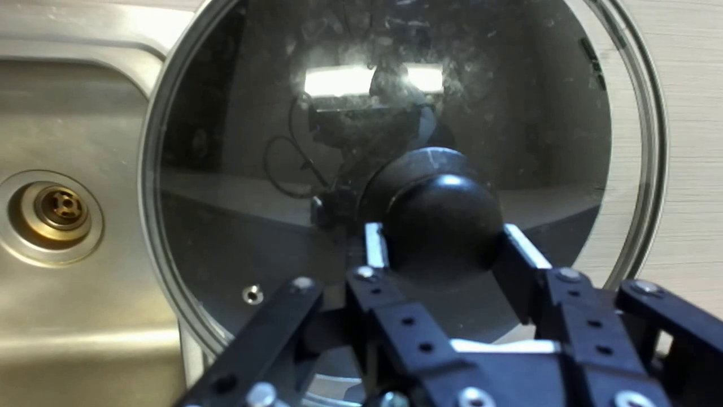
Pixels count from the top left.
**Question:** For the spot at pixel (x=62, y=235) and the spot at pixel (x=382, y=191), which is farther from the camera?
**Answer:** The spot at pixel (x=62, y=235)

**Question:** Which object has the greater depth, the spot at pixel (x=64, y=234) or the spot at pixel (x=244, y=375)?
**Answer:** The spot at pixel (x=64, y=234)

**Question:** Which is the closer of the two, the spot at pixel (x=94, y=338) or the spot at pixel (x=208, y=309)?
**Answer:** The spot at pixel (x=208, y=309)

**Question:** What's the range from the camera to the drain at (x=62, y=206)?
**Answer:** 0.503 meters

